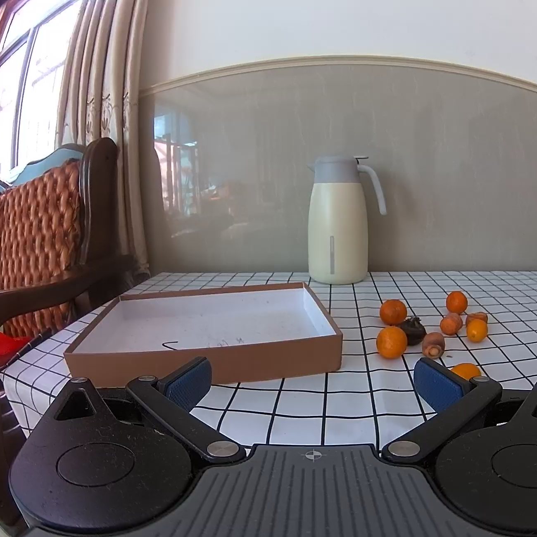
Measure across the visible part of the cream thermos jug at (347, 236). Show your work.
Physical span ~ 27.1 cm
Opposite edges: (347, 156), (347, 283)
Span in the image = 283 - 156 = 127 px
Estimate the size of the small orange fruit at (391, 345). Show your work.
Physical span ~ 3.9 cm
Opposite edges: (391, 326), (391, 358)
Span in the image = 358 - 326 = 32 px
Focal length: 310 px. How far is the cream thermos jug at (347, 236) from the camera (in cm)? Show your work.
Distance = focal length * physical span / span in the image = 310 * 27.1 / 127 = 66.1 cm
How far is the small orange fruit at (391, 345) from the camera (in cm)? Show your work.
Distance = focal length * physical span / span in the image = 310 * 3.9 / 32 = 37.8 cm
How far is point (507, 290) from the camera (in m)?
0.589
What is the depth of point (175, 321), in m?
0.473
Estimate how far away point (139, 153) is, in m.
0.746
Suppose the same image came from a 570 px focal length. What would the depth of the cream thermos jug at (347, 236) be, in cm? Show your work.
Distance = focal length * physical span / span in the image = 570 * 27.1 / 127 = 121.6 cm
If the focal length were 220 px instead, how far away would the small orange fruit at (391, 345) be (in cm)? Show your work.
Distance = focal length * physical span / span in the image = 220 * 3.9 / 32 = 26.8 cm
